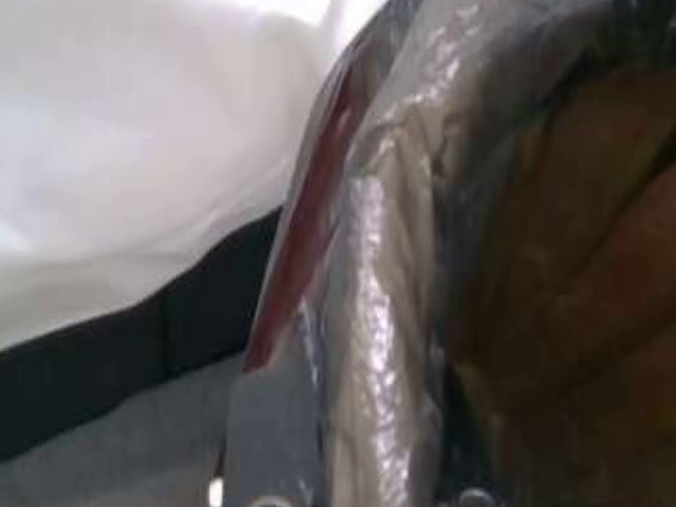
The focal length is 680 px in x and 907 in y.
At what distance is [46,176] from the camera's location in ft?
0.695

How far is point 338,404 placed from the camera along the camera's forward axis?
105 millimetres

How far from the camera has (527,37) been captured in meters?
0.130

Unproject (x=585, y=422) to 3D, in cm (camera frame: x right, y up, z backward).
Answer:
(8.3, -4.3, -23.6)

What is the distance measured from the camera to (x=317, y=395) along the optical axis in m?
0.116

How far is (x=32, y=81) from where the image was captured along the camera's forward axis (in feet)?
0.652

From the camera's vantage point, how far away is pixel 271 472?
0.353 feet

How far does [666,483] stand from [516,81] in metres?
0.148

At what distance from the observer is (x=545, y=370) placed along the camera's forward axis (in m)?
0.236

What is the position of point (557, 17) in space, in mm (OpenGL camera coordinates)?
(41, 33, -135)

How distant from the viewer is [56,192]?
215 mm

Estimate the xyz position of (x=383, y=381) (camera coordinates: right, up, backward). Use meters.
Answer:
(0.007, -0.015, -0.104)

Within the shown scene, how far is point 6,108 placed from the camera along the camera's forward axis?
0.649 ft
